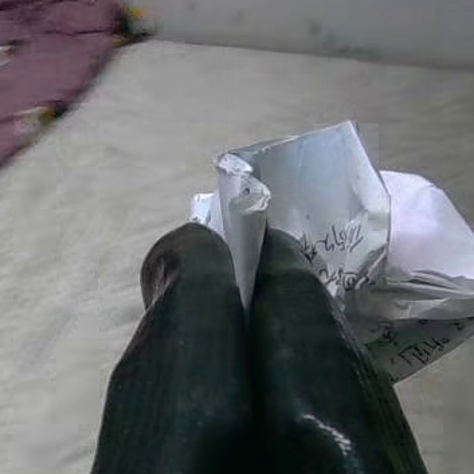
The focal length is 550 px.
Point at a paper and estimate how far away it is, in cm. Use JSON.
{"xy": [416, 283], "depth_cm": 10.4}
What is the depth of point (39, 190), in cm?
81.3
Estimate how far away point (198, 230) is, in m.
0.09
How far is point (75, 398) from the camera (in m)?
0.52
